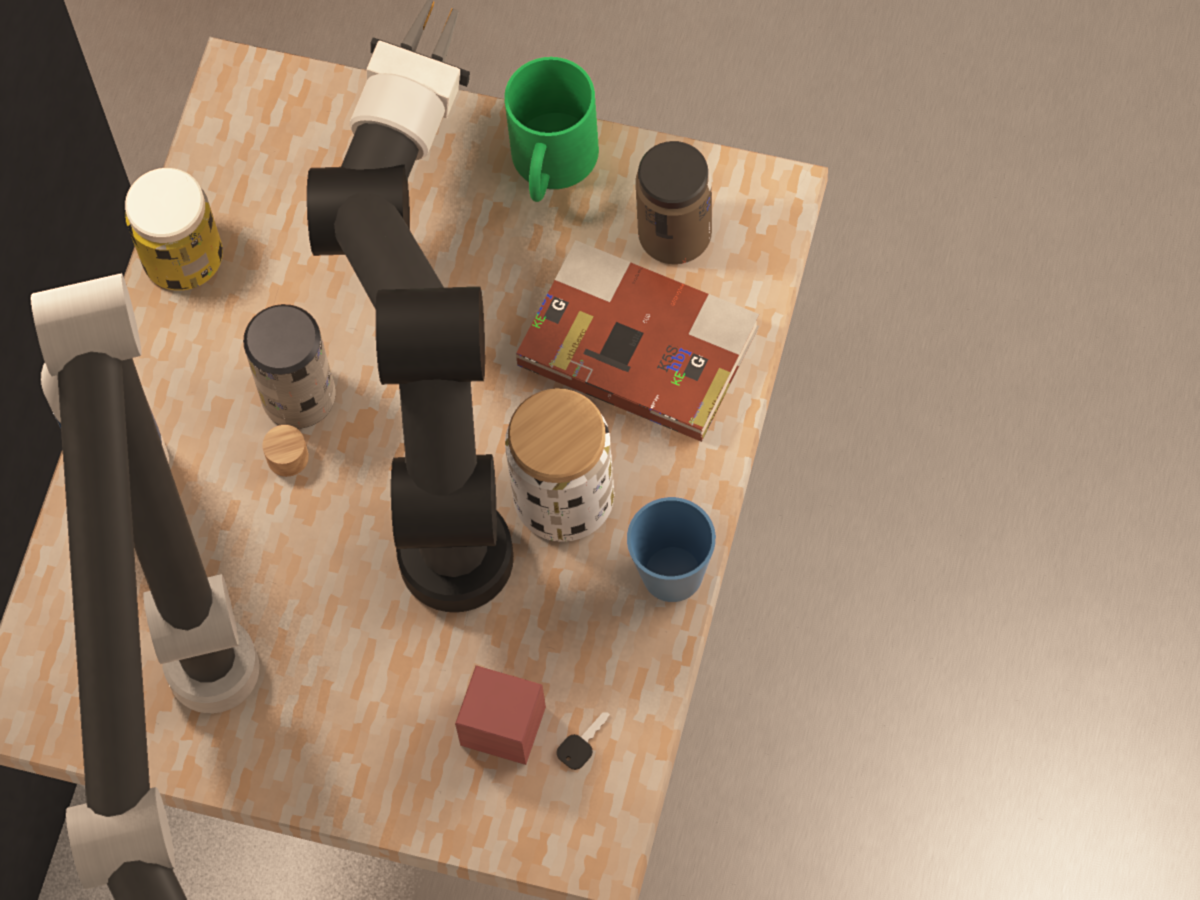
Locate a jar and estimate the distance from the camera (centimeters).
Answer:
[173,229], 275.1 centimeters

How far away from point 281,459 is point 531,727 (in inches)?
13.10

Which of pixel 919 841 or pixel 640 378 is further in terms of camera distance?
pixel 919 841

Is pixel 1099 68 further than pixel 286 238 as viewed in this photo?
Yes

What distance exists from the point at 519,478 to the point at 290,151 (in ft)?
1.48

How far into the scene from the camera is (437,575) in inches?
105.92

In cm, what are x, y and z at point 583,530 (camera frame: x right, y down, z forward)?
(-1.4, 6.9, 271.7)

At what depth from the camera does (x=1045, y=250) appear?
3857 mm

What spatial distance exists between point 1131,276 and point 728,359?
1.20m

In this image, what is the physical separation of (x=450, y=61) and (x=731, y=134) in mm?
369

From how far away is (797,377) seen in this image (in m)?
3.80

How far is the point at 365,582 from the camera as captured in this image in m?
2.73

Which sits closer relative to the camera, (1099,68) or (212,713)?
(212,713)

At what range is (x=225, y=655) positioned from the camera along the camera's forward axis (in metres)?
2.63

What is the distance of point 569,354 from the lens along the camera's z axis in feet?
9.12

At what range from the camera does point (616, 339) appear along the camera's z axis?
2.78 m

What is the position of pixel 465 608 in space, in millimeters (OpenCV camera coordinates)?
(-115, 135, 2703)

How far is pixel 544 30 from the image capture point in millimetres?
4006
